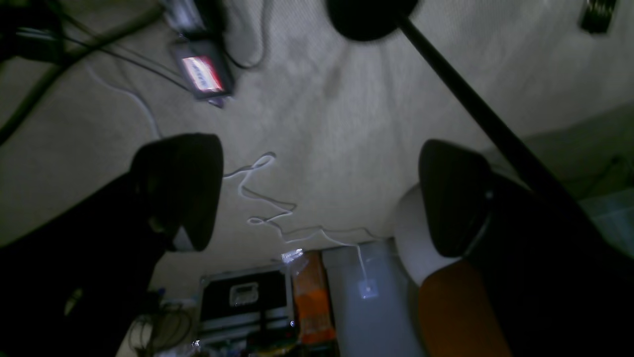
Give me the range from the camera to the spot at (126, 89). 25.9 centimeters
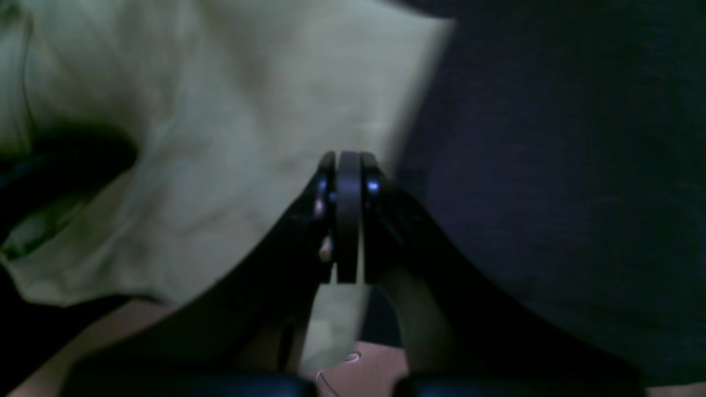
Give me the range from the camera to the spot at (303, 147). 18.2 centimeters
